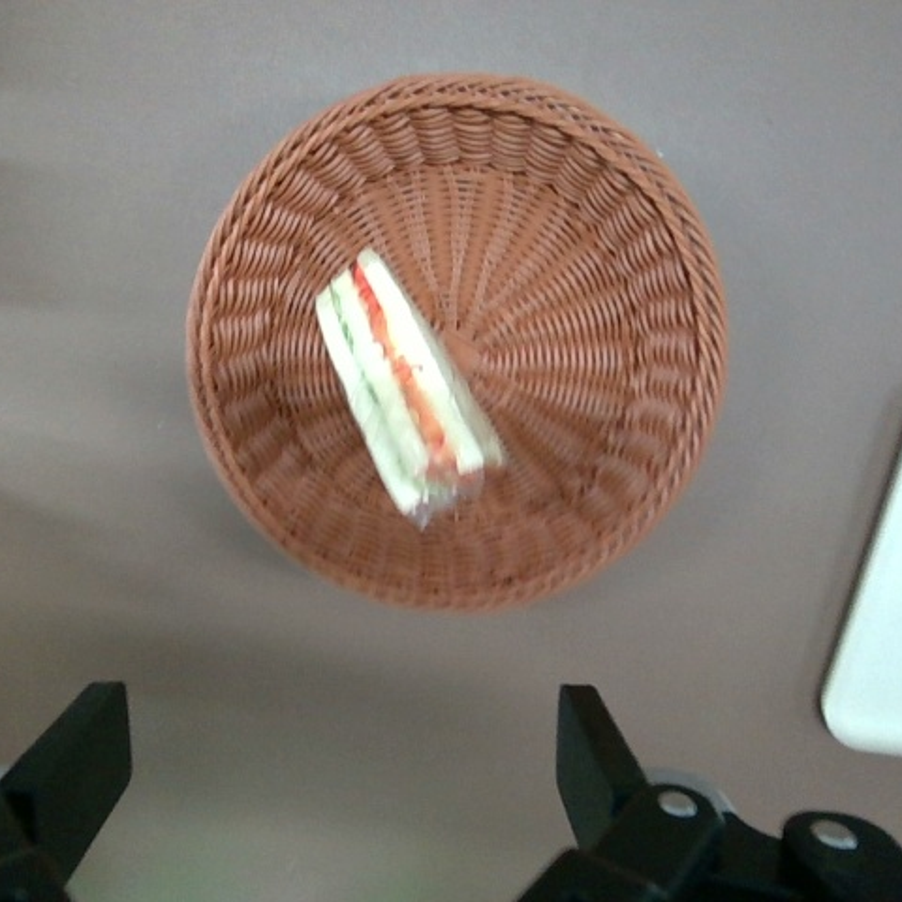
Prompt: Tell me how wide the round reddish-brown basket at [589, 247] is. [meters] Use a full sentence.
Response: In reality, the round reddish-brown basket at [589, 247] is 0.291 m wide.

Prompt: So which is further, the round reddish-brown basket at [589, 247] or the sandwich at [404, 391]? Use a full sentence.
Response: Of the pair the round reddish-brown basket at [589, 247] and the sandwich at [404, 391], the one farther out is the round reddish-brown basket.

